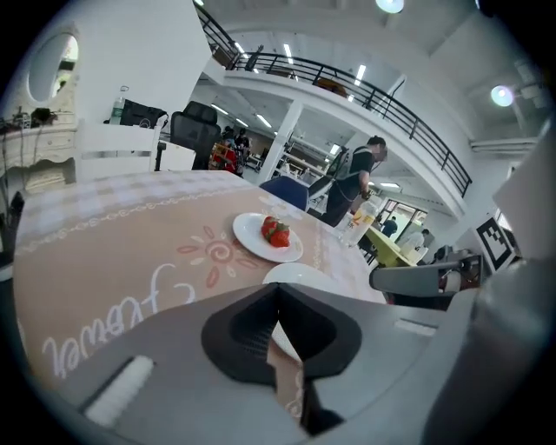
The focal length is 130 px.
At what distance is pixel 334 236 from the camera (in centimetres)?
45.8

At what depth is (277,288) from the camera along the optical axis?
97 millimetres

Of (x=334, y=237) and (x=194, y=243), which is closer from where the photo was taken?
(x=194, y=243)

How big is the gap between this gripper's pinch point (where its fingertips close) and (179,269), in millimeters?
120

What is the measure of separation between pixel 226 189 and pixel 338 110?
10.215 feet

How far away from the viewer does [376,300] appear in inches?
8.71

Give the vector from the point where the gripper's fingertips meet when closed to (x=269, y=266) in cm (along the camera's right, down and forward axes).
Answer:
(-2.1, 1.9, 8.6)

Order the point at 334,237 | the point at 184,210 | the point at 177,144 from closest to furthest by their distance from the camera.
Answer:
the point at 184,210 < the point at 334,237 < the point at 177,144

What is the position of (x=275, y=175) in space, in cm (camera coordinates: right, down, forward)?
(-5.6, -111.5, 319.3)

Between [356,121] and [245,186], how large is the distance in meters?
3.037

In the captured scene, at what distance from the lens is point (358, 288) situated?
235 millimetres

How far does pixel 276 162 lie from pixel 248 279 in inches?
121.02

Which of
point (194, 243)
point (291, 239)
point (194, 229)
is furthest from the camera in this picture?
point (291, 239)

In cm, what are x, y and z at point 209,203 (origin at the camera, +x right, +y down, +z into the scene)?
(-15.3, -3.6, 27.6)

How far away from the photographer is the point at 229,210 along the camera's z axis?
0.950 ft

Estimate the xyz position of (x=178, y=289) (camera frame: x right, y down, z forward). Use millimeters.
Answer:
(-100, 71, 104)

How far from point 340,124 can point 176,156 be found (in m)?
3.182

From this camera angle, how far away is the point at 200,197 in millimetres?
277

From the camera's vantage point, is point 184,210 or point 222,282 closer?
point 222,282

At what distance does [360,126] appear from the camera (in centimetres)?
212.2

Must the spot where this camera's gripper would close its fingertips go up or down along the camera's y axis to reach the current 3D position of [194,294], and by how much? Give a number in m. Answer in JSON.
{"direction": "down", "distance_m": 0.022}

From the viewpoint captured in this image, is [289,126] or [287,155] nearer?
[289,126]

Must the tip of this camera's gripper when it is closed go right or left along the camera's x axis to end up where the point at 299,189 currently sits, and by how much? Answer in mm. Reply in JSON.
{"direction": "right", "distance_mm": 160}

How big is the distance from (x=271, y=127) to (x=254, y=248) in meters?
5.034

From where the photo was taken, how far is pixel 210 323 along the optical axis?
0.165ft

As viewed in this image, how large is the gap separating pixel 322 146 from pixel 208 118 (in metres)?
3.895

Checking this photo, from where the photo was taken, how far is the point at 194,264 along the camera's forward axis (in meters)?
0.139
